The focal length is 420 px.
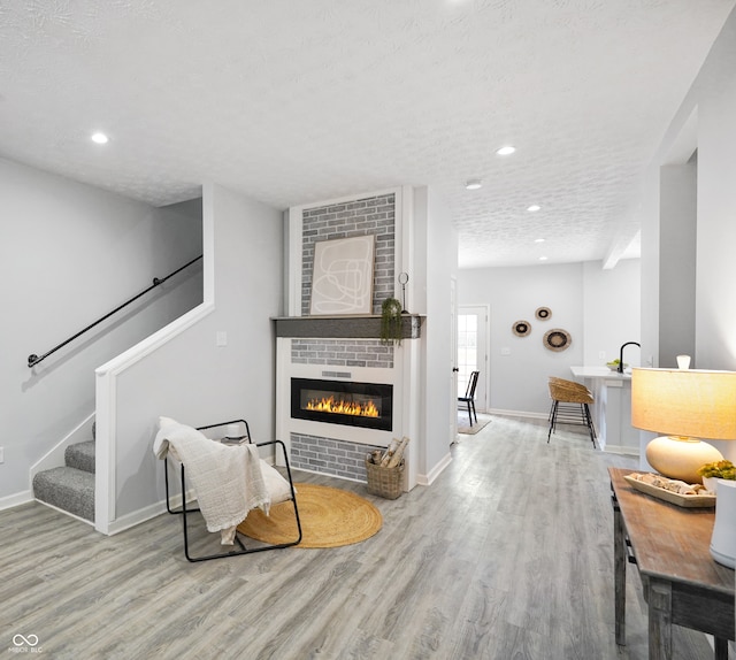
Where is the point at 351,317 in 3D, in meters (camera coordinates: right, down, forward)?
(-0.15, -0.11, 3.85)

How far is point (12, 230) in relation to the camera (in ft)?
10.4

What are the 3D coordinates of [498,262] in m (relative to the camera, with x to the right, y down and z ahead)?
(2.20, -1.13, 7.02)

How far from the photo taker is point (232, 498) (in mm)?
2453

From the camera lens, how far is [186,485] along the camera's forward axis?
133 inches

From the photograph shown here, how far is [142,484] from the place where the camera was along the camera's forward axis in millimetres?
3002

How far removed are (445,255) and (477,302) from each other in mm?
3545

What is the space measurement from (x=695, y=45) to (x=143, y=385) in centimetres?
371

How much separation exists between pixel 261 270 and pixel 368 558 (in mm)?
2784

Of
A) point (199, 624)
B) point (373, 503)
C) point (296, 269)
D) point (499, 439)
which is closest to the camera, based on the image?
point (199, 624)

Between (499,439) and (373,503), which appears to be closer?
(373,503)

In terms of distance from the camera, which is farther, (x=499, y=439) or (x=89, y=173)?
(x=499, y=439)

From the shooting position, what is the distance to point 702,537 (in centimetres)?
126

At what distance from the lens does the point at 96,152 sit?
300 cm

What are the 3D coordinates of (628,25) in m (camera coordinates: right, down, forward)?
(1.10, -1.28, 1.76)

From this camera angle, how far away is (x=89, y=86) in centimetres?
221

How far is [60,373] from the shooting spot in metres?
3.47

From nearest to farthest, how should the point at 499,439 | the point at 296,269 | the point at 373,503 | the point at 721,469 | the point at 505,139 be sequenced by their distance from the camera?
the point at 721,469, the point at 505,139, the point at 373,503, the point at 296,269, the point at 499,439

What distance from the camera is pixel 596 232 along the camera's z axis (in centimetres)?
508

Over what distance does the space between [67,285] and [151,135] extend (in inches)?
63.7

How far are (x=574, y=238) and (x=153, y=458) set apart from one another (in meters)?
5.27

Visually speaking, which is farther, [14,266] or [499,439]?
[499,439]

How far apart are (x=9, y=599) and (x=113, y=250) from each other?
282 centimetres
